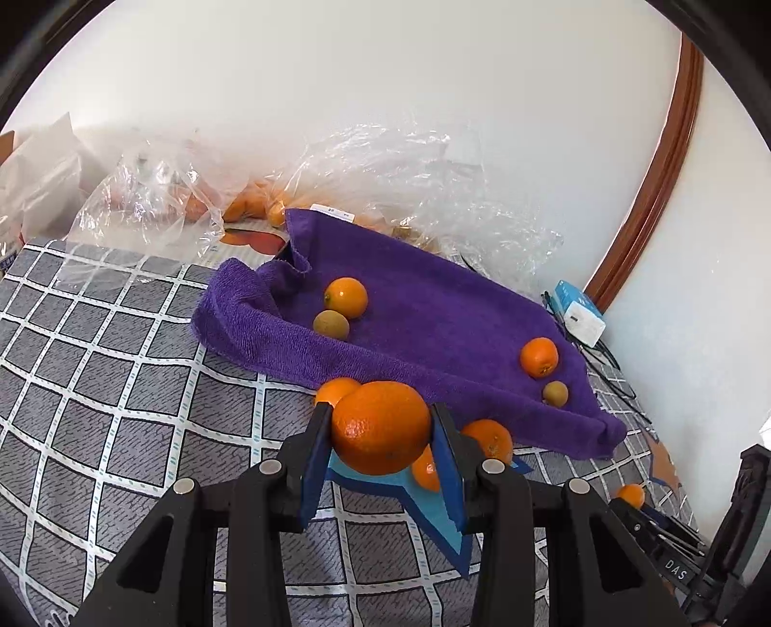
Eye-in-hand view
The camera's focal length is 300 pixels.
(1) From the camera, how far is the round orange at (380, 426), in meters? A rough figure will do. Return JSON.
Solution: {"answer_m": 0.10}
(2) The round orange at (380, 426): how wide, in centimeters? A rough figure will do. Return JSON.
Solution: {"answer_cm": 4}
